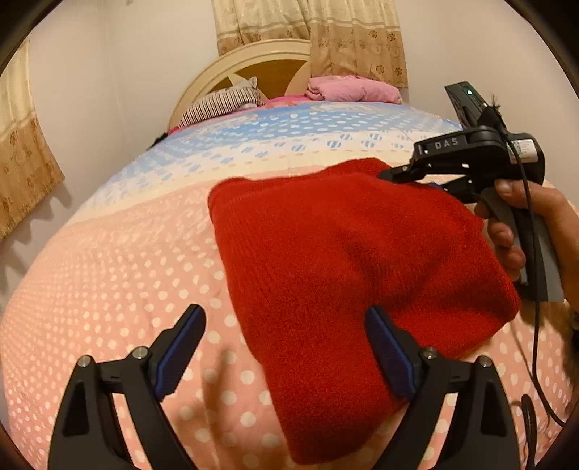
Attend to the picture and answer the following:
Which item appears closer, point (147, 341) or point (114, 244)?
point (147, 341)

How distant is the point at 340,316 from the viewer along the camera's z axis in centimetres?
10.2

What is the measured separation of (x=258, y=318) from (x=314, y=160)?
1.060ft

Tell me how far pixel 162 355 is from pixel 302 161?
0.36 m

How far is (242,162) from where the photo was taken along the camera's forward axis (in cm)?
40.0

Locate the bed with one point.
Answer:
(109, 260)

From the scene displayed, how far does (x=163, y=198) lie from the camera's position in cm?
35.3

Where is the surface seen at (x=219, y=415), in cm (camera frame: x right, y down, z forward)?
(-3.8, 10.3, 10.2)

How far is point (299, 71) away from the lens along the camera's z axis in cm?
130.7

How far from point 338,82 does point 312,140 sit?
1.05m

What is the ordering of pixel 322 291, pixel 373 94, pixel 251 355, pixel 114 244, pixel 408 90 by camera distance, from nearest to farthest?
pixel 322 291 → pixel 251 355 → pixel 114 244 → pixel 373 94 → pixel 408 90

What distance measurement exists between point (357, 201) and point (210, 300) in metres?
0.14

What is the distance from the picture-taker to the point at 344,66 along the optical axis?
1.23m

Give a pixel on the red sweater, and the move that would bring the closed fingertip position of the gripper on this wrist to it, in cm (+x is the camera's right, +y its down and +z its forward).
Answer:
(347,260), offset (3.6, -2.7, -1.3)

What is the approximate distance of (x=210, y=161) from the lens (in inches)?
17.36

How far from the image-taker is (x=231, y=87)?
131.5cm

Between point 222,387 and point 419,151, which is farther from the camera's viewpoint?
point 419,151

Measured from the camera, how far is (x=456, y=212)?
12.9cm

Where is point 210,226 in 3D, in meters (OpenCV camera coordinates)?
(-0.087, -0.025, 0.259)
